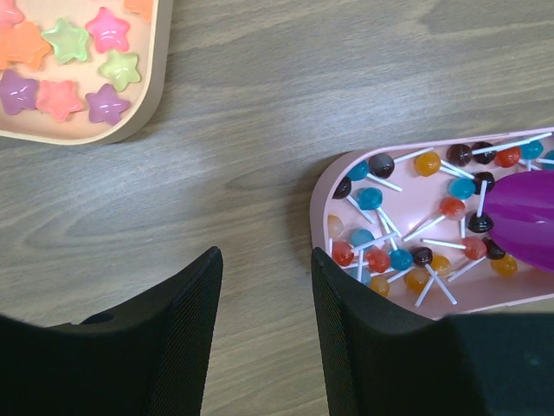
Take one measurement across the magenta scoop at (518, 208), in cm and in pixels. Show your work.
Actual size ~ 5.3 cm
Endpoints: (518, 173), (518, 258)
Size in the image = 258 - 173 = 85 px
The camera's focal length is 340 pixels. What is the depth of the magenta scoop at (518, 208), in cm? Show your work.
Distance = focal length * actual size / size in the image = 340 * 5.3 / 85 = 21.2 cm
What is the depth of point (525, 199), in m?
0.202
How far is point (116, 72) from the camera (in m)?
0.181
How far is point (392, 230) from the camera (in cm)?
21.8
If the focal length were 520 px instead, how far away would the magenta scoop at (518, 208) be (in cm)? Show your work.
Distance = focal length * actual size / size in the image = 520 * 5.3 / 85 = 32.4 cm
